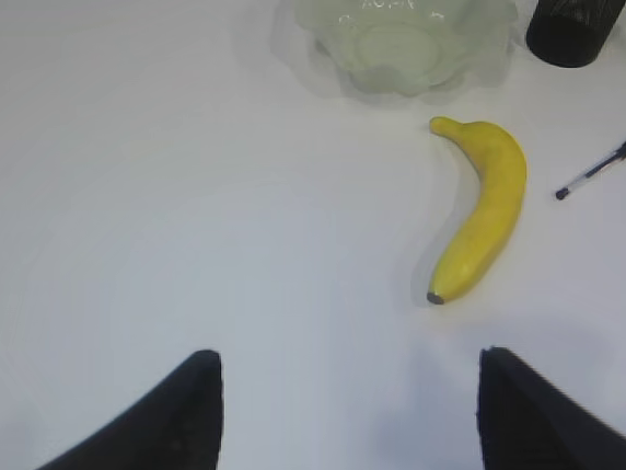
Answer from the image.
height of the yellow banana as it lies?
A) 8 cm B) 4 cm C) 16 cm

B) 4 cm

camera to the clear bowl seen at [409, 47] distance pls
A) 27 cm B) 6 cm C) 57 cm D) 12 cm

C) 57 cm

